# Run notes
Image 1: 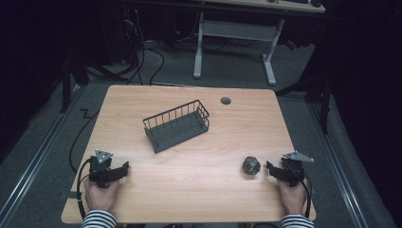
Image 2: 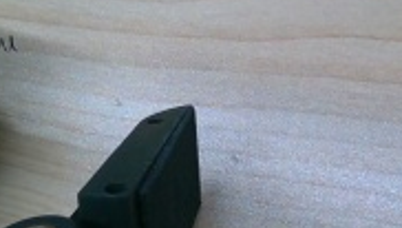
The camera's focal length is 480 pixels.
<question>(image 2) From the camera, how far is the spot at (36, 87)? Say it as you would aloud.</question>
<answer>thirteen centimetres</answer>
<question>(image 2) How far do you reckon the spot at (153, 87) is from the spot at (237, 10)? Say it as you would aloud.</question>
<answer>three centimetres</answer>
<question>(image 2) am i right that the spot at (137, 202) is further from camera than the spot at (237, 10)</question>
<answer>no</answer>
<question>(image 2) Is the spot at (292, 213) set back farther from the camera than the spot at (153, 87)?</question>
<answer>no</answer>
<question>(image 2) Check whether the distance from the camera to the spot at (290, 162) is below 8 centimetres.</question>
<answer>no</answer>
